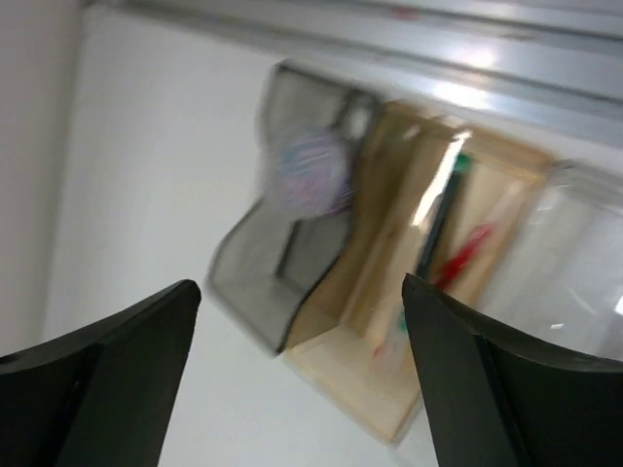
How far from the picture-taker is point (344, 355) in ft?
0.840

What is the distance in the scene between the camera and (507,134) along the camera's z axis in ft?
0.707

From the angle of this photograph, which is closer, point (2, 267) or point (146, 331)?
point (146, 331)

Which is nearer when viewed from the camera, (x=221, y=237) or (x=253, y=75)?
(x=253, y=75)

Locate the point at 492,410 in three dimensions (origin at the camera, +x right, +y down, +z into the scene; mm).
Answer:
(36, 35, 76)

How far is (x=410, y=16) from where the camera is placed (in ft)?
0.855

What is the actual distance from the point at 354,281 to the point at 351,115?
0.115m

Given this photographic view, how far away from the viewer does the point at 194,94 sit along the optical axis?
35.6 centimetres

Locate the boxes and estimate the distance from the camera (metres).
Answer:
(356, 375), 0.243 metres

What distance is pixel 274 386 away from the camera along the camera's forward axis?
326 millimetres

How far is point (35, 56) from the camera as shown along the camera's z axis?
0.454 metres

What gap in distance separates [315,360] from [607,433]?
0.197m

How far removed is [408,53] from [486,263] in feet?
0.491

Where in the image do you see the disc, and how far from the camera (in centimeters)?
(311,173), 22.8 centimeters

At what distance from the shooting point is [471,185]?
227 mm

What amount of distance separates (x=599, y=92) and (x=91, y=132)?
501 millimetres

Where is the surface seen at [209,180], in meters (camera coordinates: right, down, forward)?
(-0.095, -0.051, 0.352)

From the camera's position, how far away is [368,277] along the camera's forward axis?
0.267 metres

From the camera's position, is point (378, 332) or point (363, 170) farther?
point (378, 332)
